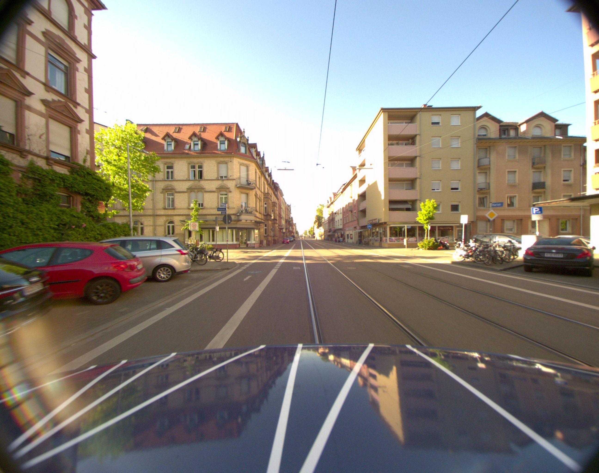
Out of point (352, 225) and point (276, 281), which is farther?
point (352, 225)

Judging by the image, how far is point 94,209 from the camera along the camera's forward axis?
1249 cm

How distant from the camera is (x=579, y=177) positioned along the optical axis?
2721 centimetres

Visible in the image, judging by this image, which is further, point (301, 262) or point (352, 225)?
point (352, 225)

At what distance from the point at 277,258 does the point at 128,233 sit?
936 cm

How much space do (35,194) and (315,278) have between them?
13.6 metres

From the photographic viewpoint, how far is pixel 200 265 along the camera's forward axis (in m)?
11.0

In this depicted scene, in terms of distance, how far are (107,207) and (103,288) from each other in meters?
14.9

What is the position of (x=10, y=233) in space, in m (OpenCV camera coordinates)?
(-10.07, -0.18, 7.29)

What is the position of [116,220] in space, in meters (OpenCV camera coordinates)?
(-24.06, -2.38, 27.50)

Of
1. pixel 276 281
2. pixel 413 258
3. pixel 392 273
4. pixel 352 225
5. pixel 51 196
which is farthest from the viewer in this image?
pixel 352 225

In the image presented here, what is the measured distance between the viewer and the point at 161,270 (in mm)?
7348

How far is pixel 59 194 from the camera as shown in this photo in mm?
11007

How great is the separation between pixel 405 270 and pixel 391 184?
21.5 metres

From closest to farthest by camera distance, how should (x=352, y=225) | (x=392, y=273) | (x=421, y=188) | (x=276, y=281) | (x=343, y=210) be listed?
(x=276, y=281) → (x=392, y=273) → (x=421, y=188) → (x=352, y=225) → (x=343, y=210)

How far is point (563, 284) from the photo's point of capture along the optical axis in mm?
7092

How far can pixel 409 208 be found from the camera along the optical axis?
28.3 meters

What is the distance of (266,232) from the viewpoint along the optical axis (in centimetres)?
3745

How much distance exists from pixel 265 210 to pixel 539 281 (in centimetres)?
3323

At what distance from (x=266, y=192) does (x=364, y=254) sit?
25360mm

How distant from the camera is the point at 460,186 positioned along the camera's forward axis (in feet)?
87.6

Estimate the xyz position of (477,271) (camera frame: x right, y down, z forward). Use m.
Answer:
(8.23, 1.53, 9.82)

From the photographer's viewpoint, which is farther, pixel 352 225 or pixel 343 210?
pixel 343 210
